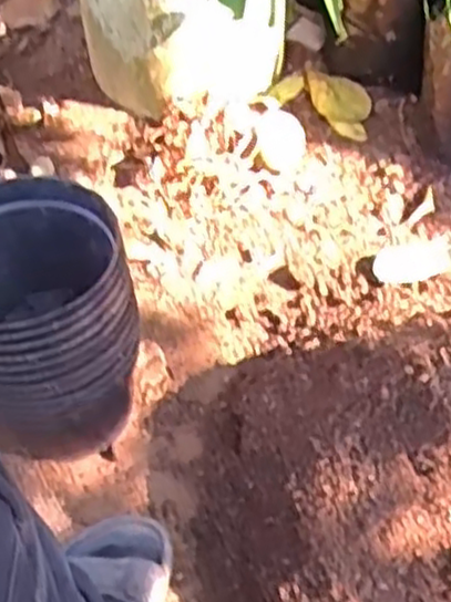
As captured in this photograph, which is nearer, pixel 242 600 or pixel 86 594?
pixel 86 594

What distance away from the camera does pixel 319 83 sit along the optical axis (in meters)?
1.12

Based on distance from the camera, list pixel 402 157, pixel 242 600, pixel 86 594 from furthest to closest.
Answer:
pixel 402 157 → pixel 242 600 → pixel 86 594

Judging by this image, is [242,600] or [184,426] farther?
[184,426]

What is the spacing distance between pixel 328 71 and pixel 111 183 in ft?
1.09

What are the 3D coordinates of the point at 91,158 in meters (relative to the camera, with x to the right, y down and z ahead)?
(-0.171, -0.180, 1.090)

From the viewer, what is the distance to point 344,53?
1114 mm

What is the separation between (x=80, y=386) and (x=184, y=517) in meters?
0.18

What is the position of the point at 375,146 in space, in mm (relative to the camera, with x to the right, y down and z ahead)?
(196, -199, 1084)

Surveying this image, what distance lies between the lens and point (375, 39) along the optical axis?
43.12 inches

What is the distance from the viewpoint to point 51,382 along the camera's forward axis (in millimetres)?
707

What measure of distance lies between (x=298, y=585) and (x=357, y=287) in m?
0.38

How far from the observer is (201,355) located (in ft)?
3.00

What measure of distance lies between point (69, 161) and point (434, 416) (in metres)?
0.64

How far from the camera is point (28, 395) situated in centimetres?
71.4

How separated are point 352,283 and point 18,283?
372 mm

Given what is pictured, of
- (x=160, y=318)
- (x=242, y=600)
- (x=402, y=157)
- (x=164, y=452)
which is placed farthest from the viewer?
(x=402, y=157)

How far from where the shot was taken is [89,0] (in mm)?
1043

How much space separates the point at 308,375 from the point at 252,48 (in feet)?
1.59

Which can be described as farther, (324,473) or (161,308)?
(161,308)

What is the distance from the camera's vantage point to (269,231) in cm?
102.6

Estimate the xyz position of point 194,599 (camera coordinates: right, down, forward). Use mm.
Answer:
(-29, 284, 759)

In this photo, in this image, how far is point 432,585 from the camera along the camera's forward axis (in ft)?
2.20
